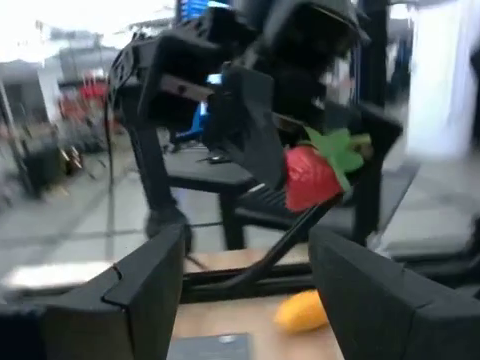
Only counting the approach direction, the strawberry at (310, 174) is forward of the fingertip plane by 57 mm.
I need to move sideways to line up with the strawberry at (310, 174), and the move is 36 mm right.
